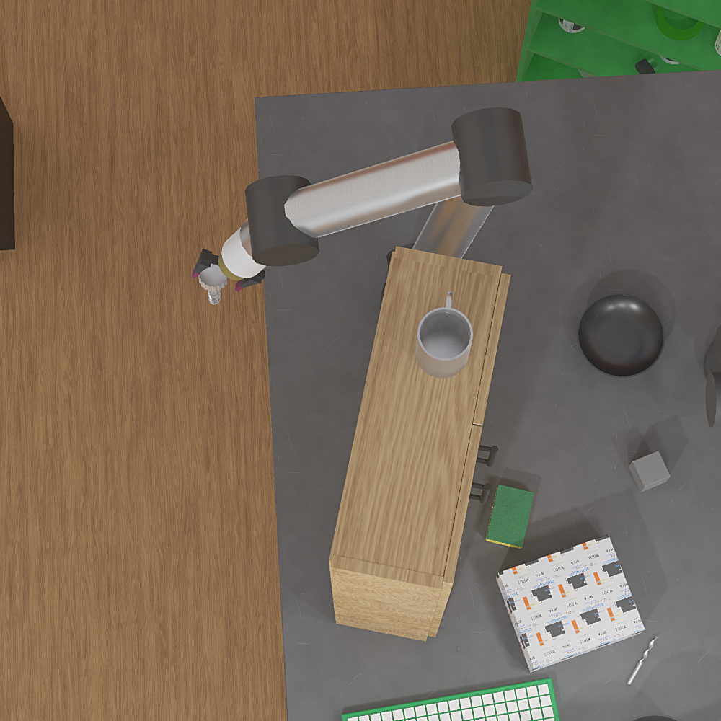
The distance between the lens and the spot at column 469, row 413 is 2.6 m.
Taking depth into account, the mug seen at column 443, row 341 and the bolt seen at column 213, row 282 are 0.5 m apart.
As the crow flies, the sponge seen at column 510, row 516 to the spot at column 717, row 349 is 0.5 m.
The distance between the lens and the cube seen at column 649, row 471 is 3.1 m.
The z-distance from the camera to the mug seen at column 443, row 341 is 2.6 m.
